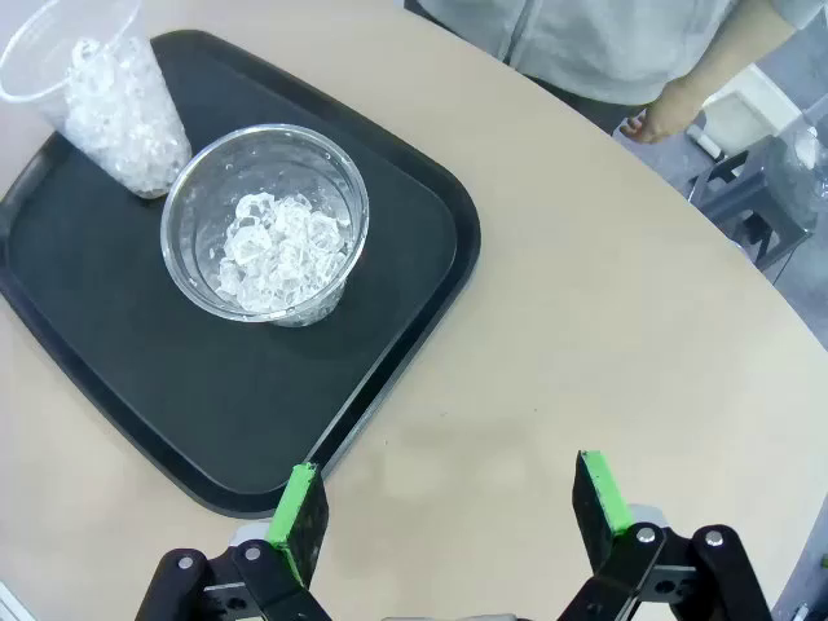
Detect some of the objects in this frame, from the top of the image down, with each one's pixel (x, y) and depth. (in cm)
- clear plastic cup: [89, 67]; 14.8 cm
- clear plastic crystal: [120, 113]; 19.3 cm
- clear plastic cup: [281, 161]; 20.6 cm
- gray plastic stool: [735, 193]; 110.8 cm
- clear plastic crystal: [282, 252]; 23.0 cm
- black tray: [225, 409]; 27.0 cm

